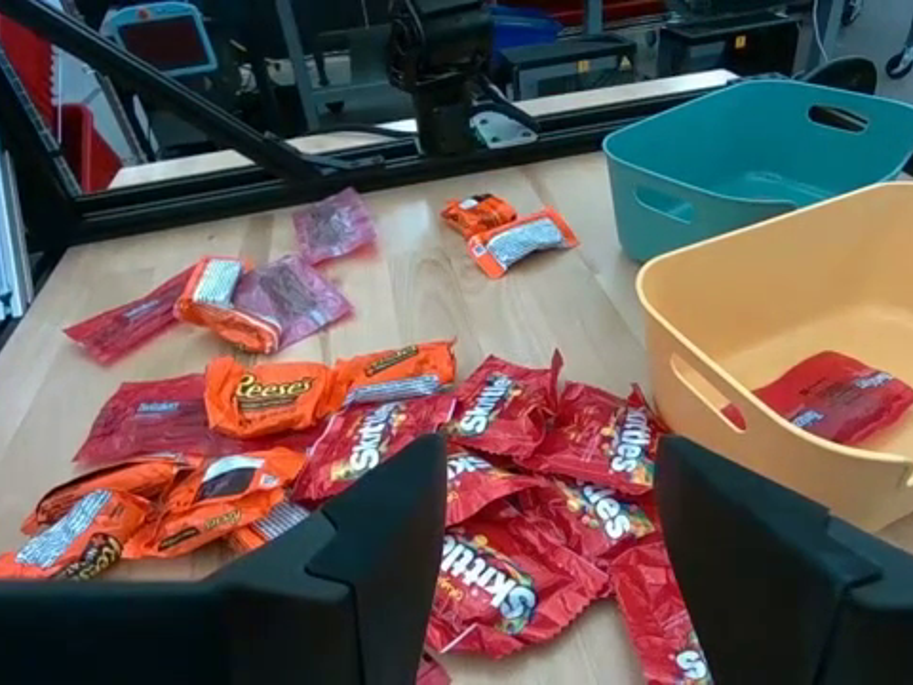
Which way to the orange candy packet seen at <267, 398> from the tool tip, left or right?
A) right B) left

B

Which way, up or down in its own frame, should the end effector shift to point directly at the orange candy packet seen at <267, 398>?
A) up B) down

B

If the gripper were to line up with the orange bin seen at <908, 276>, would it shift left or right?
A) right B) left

A

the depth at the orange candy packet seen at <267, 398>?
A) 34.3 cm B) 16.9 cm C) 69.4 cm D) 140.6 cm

A

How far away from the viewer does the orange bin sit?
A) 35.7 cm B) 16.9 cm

A

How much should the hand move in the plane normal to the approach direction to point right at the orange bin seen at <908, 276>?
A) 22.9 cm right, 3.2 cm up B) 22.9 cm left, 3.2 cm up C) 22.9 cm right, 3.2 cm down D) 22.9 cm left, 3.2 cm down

C

